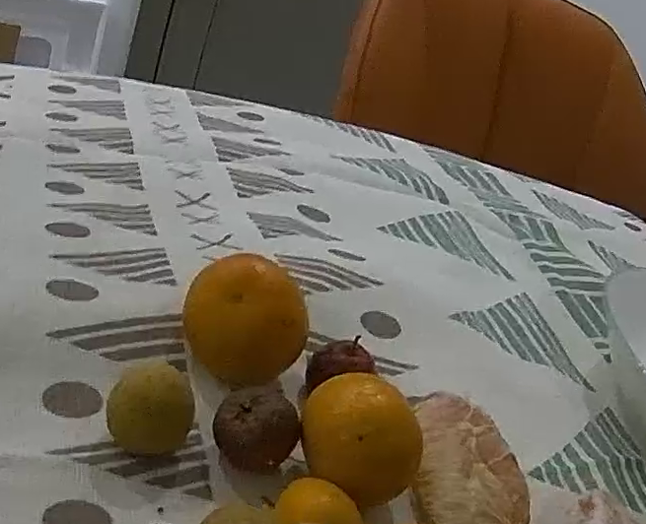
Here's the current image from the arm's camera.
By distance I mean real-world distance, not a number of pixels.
- measured distance pixel column 48, row 454 to pixel column 519, row 105: 80 centimeters
- depth reading for pixel column 210, row 489: 20 centimeters
- distance from camera to pixel column 301, row 207: 38 centimeters
- estimated 3D distance, pixel column 162, row 440 to pixel column 301, row 207: 20 centimeters
- distant one of pixel column 519, row 105, pixel column 48, row 454: pixel column 519, row 105
- depth at pixel column 162, row 440: 20 centimeters
